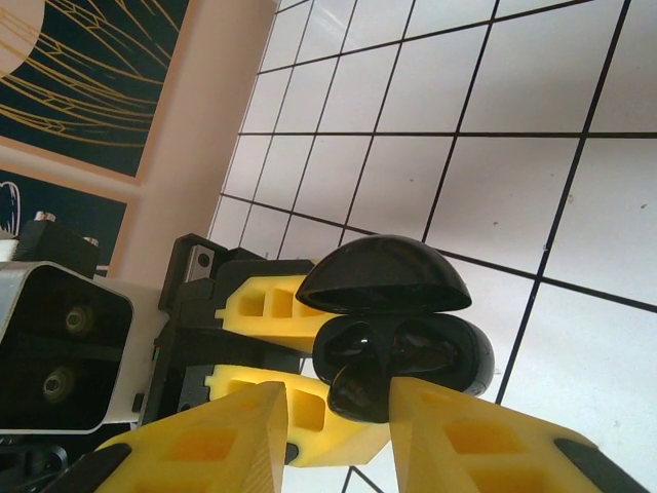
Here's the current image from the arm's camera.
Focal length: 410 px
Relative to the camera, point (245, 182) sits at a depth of 598 mm.
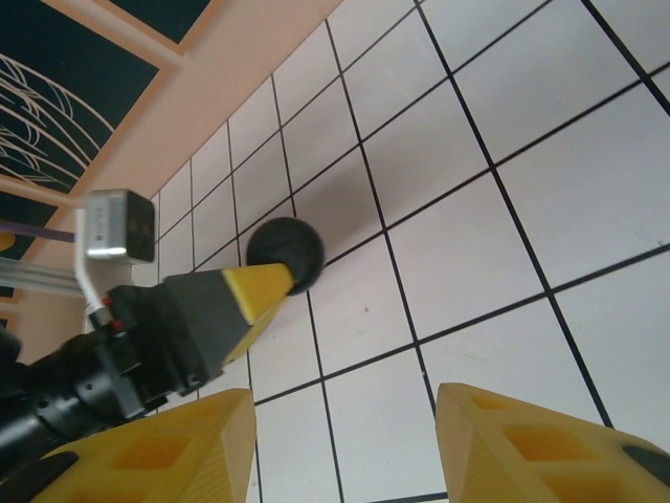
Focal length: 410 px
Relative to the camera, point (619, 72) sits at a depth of 258 mm.
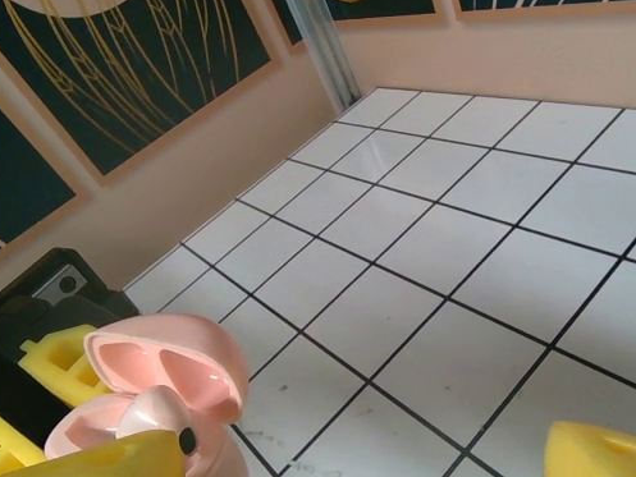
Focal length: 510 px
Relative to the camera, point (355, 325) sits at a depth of 452 mm.
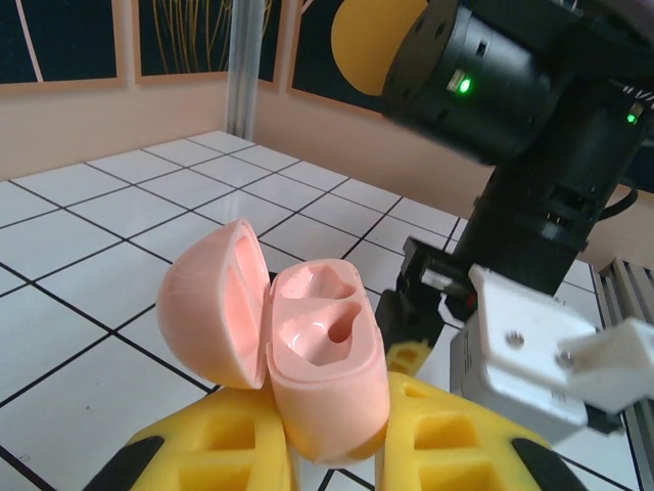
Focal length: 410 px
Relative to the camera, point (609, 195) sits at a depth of 195 mm.
